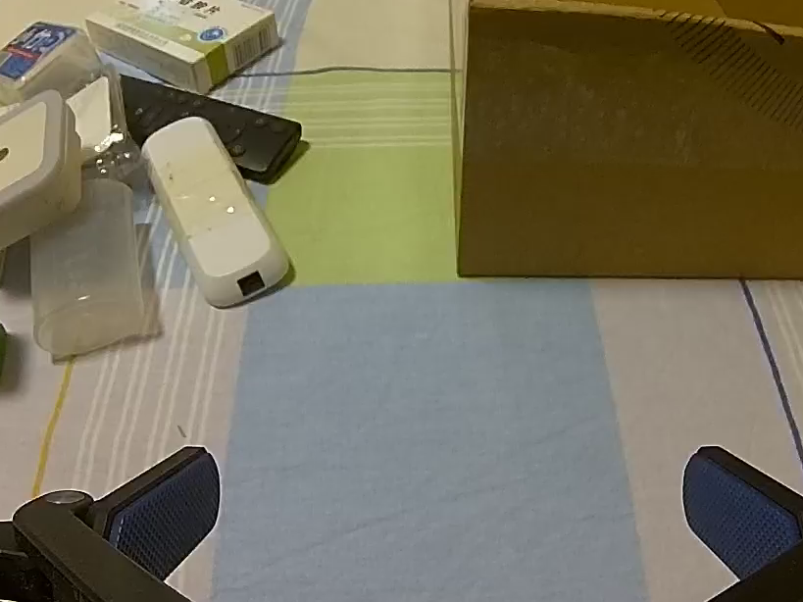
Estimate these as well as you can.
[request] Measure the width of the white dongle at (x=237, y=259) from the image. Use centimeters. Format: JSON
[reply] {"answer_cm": 3.8}
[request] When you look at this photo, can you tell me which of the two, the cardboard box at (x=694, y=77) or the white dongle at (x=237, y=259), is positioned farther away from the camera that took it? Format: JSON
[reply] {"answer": "white dongle"}
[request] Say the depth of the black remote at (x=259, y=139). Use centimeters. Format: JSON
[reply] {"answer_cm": 36.1}
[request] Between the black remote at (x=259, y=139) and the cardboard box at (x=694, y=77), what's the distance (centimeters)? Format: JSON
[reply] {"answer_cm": 21.8}
